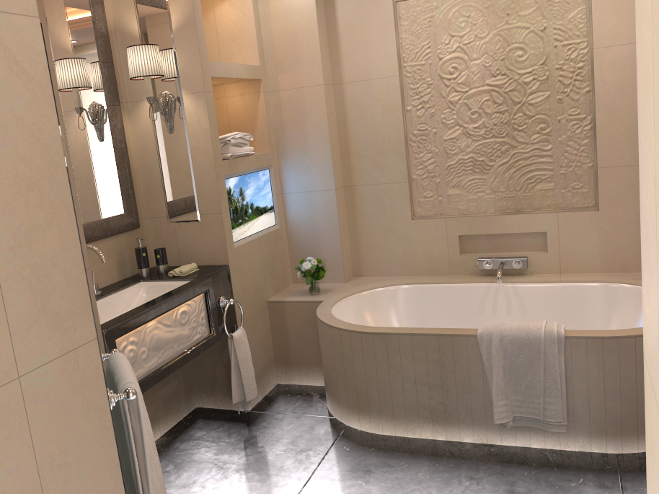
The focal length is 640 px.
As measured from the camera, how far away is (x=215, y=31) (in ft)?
12.9

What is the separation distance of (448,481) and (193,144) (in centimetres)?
207

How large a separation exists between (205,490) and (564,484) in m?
1.53

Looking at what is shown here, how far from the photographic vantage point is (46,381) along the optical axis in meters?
1.18

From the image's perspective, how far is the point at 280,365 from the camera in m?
3.93

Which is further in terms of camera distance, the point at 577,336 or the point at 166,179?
the point at 166,179

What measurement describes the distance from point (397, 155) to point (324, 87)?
605mm

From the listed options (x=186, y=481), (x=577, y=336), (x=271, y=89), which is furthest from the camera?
(x=271, y=89)

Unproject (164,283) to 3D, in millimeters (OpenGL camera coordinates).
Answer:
(-847, -185, -3272)

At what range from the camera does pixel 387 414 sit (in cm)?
316

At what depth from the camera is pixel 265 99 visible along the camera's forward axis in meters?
3.94

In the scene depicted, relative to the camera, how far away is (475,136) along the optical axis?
378 centimetres

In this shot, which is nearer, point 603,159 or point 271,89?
point 603,159

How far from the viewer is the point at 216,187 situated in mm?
3386

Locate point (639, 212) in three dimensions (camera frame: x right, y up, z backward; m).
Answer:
(1.70, 0.19, -3.53)

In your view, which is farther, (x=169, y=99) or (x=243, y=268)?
(x=243, y=268)

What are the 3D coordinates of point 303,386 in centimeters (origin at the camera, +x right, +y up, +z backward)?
(-16, -85, -387)

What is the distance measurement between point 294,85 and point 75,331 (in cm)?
292

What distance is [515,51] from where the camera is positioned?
142 inches

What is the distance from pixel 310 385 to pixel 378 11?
2.27 metres

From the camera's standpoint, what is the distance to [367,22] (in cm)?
382

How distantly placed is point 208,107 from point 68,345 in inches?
89.4

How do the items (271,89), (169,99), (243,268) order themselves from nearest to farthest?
(169,99), (243,268), (271,89)
